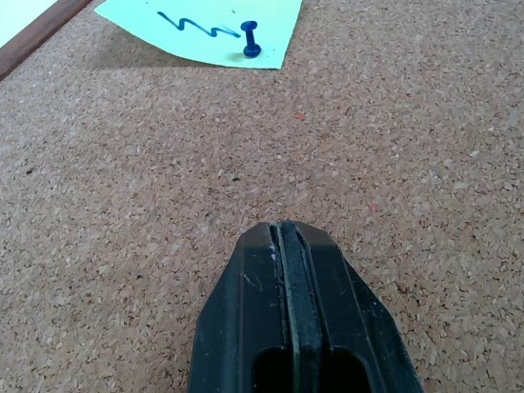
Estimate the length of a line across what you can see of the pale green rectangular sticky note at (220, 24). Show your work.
Actual size: about 8.2 cm
Opposite edges: (96, 10), (291, 32)
Size in pixels = sqrt((291 - 96)^2 + (32 - 10)^2) = 196 px
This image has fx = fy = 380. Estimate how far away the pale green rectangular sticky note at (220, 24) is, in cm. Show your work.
Distance = focal length * actual size / size in pixels = 380 * 8.2 / 196 = 15.9 cm
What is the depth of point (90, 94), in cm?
15.9
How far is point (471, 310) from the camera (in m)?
0.090
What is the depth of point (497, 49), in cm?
13.9
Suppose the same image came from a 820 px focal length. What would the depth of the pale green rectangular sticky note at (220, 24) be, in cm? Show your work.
Distance = focal length * actual size / size in pixels = 820 * 8.2 / 196 = 34.3 cm
